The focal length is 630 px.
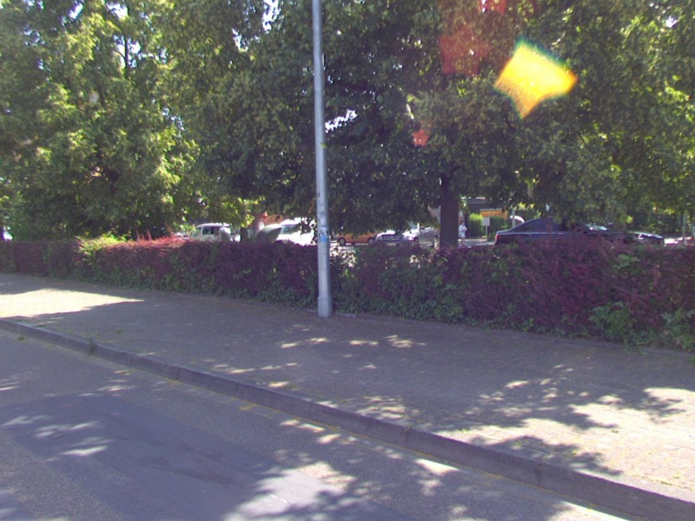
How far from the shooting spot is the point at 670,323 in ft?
20.3

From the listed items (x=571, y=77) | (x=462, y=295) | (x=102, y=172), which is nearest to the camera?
(x=571, y=77)

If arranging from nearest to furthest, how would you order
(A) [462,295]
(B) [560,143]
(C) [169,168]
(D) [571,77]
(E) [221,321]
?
(D) [571,77]
(B) [560,143]
(A) [462,295]
(E) [221,321]
(C) [169,168]

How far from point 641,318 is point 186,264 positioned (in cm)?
840

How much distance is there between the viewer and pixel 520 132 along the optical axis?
22.9 feet

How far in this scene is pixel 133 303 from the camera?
1174cm

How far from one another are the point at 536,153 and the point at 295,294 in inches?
162

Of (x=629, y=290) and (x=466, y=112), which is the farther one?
(x=466, y=112)

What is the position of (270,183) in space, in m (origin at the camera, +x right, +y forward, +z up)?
(-1.27, 10.38, 1.25)

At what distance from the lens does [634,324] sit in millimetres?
6422

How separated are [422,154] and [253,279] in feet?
11.5

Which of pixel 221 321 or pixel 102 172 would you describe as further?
pixel 102 172

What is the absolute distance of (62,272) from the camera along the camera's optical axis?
53.2ft

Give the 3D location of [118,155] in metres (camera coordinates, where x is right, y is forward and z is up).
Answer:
(-5.95, 16.37, 2.66)

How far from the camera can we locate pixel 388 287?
8.61 meters

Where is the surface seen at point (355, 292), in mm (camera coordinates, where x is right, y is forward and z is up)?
(134, 9136, -446)

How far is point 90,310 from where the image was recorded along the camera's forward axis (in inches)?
444

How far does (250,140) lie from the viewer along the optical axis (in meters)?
12.3

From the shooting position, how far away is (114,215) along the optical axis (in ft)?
54.4

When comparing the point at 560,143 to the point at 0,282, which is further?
the point at 0,282

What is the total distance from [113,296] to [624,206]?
32.4ft

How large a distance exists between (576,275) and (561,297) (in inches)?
12.1

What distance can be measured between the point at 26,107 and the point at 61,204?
277 centimetres
